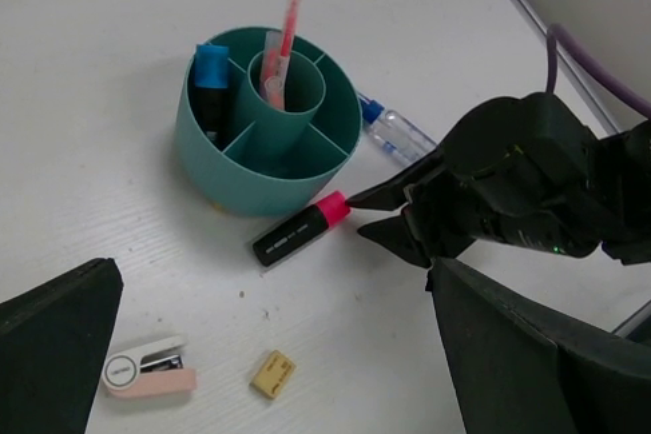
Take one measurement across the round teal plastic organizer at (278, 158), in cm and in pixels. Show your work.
Physical size ≈ 15.8 cm
Edges: (197, 187), (323, 52)
Apparent size = √((323 - 197)² + (187 - 52)²) = 185 px
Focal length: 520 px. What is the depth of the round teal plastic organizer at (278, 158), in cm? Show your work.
Depth = focal length × physical size / apparent size = 520 × 15.8 / 185 = 44.4 cm
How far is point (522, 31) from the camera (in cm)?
73.0
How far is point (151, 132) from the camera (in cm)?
47.1
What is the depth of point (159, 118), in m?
0.480
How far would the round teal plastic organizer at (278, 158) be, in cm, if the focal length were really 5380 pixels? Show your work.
Depth = focal length × physical size / apparent size = 5380 × 15.8 / 185 = 459.5 cm
